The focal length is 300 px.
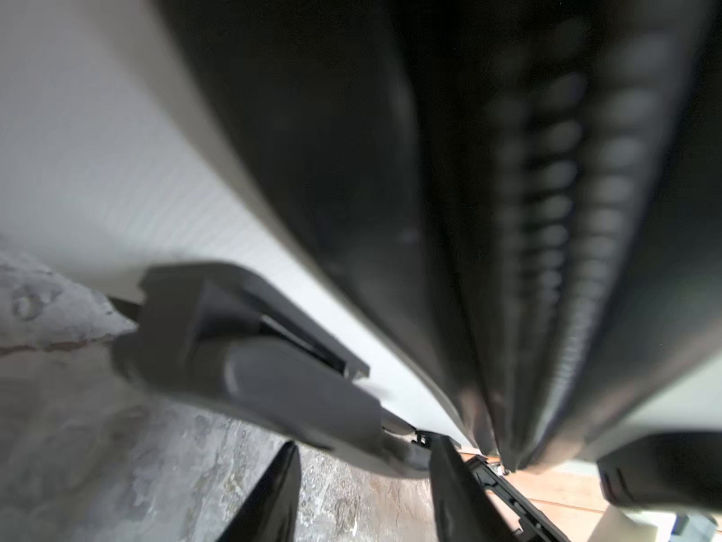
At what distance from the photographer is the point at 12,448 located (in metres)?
0.07

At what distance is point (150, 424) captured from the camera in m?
0.10

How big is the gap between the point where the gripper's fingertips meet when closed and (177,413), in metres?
0.07

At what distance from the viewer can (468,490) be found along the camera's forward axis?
0.224 feet

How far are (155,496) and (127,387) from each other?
35 mm

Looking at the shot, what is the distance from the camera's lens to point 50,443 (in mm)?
75

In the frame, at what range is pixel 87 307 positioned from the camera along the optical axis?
0.08 metres

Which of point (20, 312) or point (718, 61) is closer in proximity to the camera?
point (718, 61)

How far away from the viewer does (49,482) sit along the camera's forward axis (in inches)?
2.90

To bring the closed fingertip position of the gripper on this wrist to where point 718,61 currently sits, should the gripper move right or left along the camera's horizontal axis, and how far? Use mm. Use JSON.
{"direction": "right", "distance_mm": 31}

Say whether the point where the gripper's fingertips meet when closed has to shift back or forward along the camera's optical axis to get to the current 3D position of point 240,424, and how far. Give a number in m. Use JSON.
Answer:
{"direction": "forward", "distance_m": 0.035}

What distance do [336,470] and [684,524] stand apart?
223 mm

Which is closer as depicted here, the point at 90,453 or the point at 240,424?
the point at 90,453

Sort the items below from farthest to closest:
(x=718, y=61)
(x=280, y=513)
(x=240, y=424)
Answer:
(x=240, y=424) > (x=280, y=513) > (x=718, y=61)

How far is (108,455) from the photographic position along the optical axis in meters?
0.09

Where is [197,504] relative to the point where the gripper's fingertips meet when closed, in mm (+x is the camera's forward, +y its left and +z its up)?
(15, 59, -25)

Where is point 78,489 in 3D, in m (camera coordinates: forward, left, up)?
(0.078, 0.074, -0.053)

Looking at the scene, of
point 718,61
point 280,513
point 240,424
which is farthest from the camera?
point 240,424

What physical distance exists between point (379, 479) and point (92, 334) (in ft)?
0.81

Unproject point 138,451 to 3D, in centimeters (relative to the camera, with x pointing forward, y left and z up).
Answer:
(9.2, 6.8, -5.2)

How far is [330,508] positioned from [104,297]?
17.1cm

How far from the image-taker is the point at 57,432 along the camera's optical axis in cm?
7.6

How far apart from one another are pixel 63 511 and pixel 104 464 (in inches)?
0.44

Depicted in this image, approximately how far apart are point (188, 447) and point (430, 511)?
1.403ft

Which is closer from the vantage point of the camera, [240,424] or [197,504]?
[197,504]

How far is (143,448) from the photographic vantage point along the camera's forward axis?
0.306ft

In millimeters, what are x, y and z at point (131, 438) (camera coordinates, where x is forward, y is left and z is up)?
(91, 69, -47)
